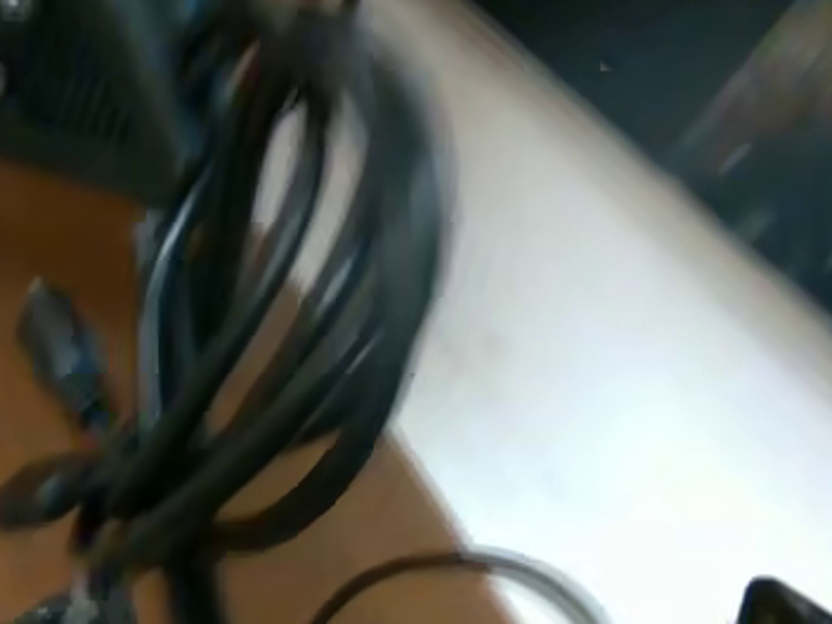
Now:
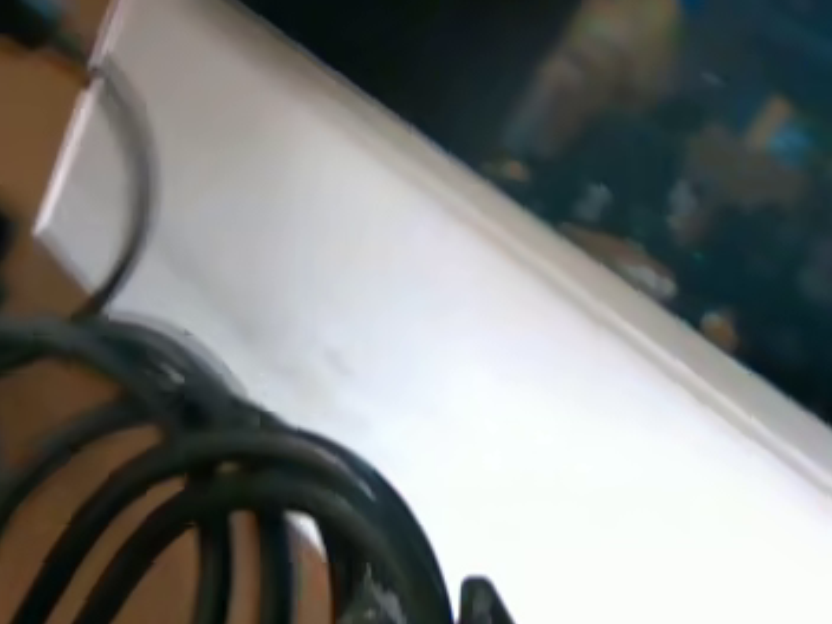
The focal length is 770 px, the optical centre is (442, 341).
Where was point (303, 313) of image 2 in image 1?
[470, 287]
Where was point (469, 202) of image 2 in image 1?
[653, 200]
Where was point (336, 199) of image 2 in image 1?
[520, 182]
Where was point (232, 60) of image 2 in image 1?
[439, 39]
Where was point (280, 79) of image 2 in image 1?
[482, 61]
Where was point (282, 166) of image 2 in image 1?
[471, 145]
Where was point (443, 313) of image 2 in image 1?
[609, 305]
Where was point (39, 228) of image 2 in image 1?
hidden
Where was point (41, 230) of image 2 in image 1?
hidden
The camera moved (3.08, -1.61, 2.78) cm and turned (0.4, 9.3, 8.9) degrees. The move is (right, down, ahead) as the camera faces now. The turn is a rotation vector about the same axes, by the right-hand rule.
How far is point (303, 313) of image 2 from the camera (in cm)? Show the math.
In image 1: (470, 287)
Lens distortion: small
With the camera's turn undone = (470, 287) rotated by (-0.4, -9.3, -8.9) degrees = (337, 298)
Shift in x = 337 − 303 = 34 px
Pixels from centre = 337 − 442 = -105 px
Depth = (focal length × move right − pixels from centre × move ahead) / shift = (770 × 3.08 − (-105) × 2.78) / 34 = (2371.6 − (-291.9)) / 34 = 2663.5 / 34 = 78.3 cm
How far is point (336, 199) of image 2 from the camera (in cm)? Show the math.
In image 1: (520, 182)
Lens distortion: small
With the camera's turn undone = (520, 182) rotated by (-0.4, -9.3, -8.9) degrees = (370, 187)
Shift in x = 370 − 336 = 34 px
Pixels from centre = 370 − 442 = -72 px
Depth = (focal length × move right − pixels from centre × move ahead) / shift = (770 × 3.08 − (-72) × 2.78) / 34 = (2371.6 − (-200.16)) / 34 = 2571.76 / 34 = 75.6 cm
